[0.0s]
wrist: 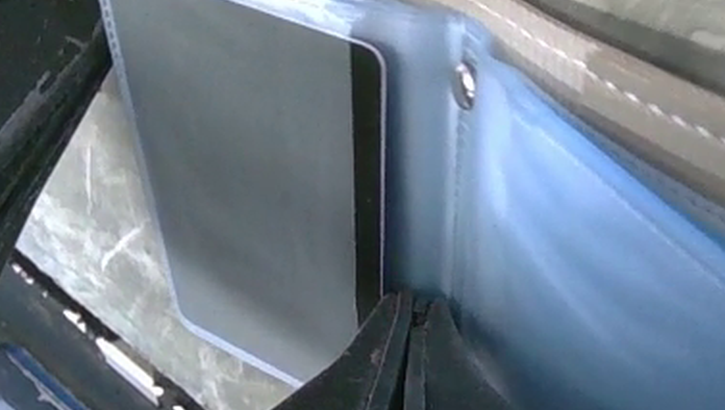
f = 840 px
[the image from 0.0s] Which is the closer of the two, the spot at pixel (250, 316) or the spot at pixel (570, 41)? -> The nearer one is the spot at pixel (570, 41).
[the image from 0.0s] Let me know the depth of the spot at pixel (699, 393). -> Maybe 0.107 meters.
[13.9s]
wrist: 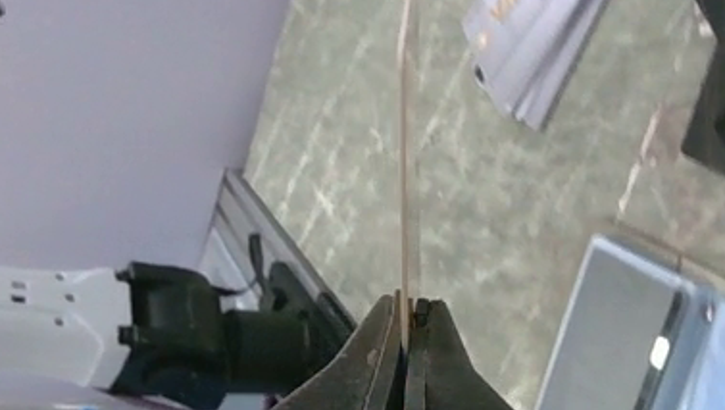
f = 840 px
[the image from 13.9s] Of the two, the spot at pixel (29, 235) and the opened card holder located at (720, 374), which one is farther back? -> The spot at pixel (29, 235) sits farther back.
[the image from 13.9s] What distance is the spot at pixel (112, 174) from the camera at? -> Depth: 0.841 meters.
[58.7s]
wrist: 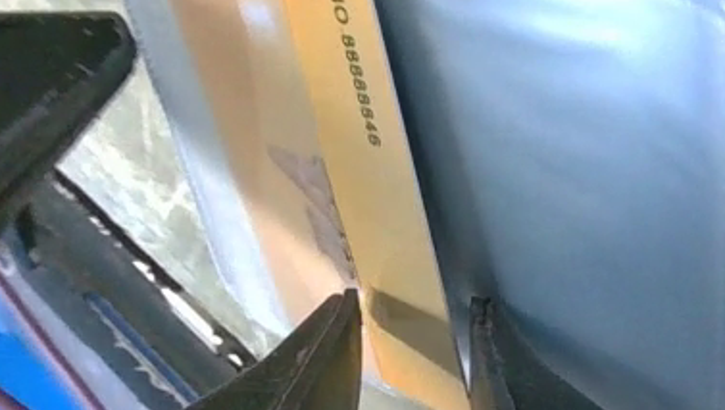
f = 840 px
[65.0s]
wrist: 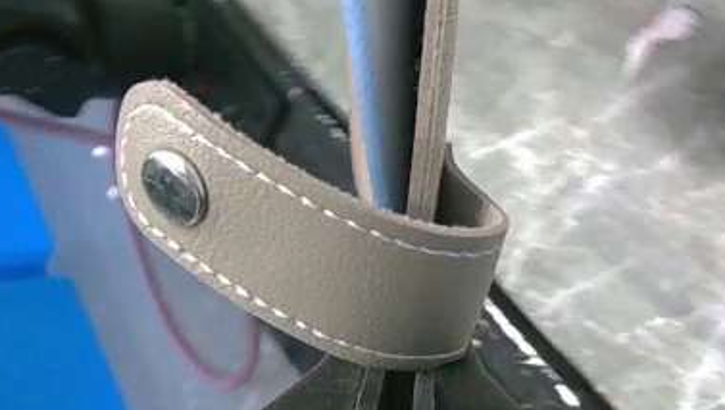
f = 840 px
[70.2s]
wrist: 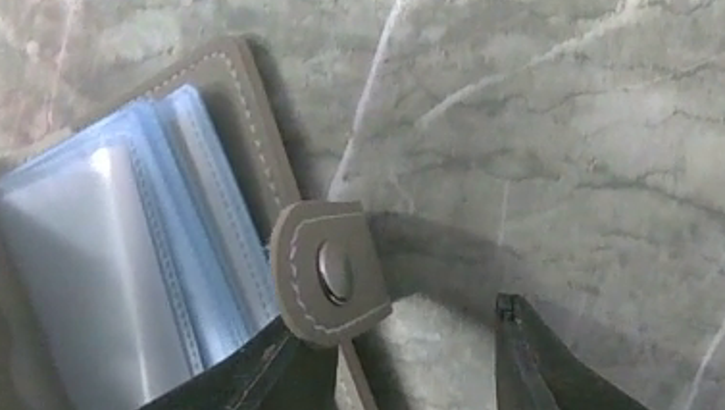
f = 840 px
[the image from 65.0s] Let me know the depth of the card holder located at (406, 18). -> 0.102 meters.
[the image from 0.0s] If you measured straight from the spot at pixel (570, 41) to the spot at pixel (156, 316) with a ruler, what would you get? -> Straight line: 0.172 meters.
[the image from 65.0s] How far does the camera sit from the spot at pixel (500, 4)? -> Maybe 0.351 meters.
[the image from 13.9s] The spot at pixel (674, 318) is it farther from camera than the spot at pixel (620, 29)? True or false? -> False.
